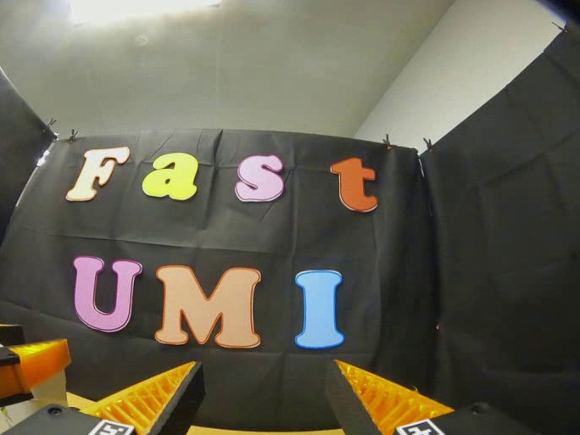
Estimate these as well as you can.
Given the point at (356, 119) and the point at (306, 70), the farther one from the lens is the point at (356, 119).
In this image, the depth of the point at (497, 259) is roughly 741 mm.
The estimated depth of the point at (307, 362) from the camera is 789 mm.
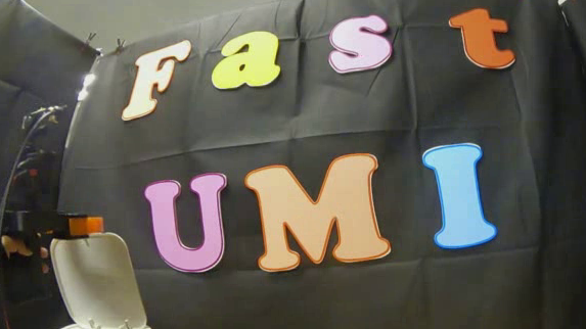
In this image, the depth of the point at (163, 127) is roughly 1050 mm.
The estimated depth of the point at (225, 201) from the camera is 943 mm.
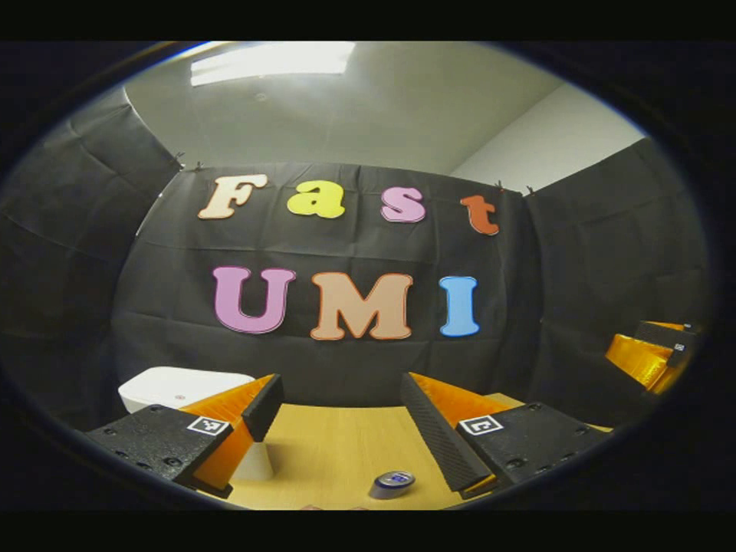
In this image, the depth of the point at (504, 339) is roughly 792 mm.
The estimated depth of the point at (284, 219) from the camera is 883 mm.
